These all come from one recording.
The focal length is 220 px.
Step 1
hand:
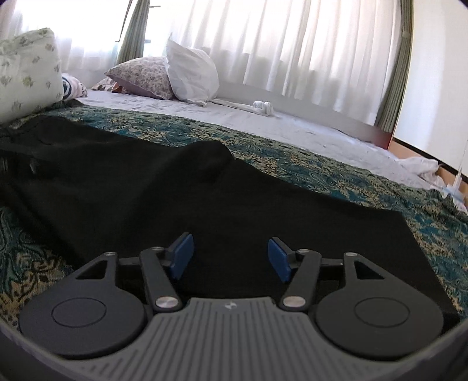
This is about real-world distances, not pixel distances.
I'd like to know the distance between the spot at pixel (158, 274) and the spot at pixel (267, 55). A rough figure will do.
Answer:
1762 millimetres
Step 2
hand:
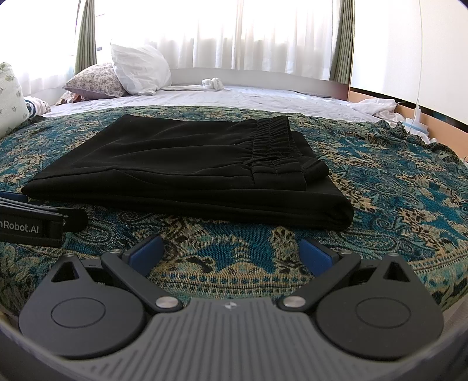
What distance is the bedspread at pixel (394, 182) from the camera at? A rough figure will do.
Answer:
251 millimetres
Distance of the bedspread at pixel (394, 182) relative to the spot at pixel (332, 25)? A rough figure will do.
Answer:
1846 millimetres
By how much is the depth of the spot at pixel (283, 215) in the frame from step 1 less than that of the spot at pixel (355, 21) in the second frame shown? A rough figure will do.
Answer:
914 millimetres
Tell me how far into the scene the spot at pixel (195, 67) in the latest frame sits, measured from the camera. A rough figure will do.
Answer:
1566 millimetres
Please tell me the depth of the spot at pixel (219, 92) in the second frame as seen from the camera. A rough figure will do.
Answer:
1174 millimetres
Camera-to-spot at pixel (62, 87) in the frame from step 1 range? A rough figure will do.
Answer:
570 millimetres
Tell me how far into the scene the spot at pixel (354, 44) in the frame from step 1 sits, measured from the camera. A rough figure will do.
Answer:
1283 millimetres
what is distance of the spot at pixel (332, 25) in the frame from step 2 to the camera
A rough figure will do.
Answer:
1338 millimetres
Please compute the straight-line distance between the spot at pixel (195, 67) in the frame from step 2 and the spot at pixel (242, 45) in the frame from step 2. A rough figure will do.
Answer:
415 millimetres
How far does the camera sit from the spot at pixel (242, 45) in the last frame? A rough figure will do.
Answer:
1483 millimetres
